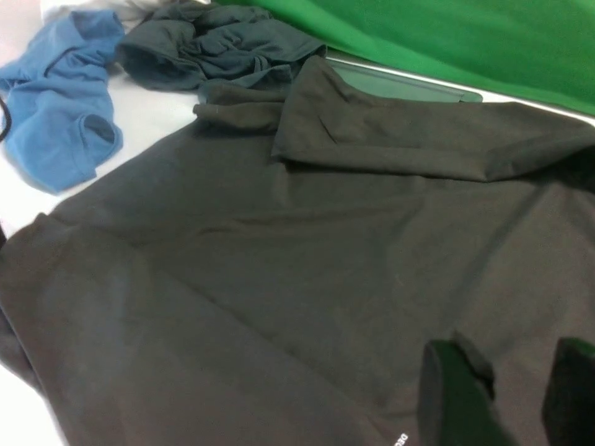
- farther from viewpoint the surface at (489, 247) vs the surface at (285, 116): the surface at (285, 116)
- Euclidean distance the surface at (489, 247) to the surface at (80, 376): 360 millimetres
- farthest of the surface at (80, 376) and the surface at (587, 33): the surface at (587, 33)
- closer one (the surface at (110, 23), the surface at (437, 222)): the surface at (437, 222)
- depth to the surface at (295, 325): 462 millimetres
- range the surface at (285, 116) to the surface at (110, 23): 310 millimetres
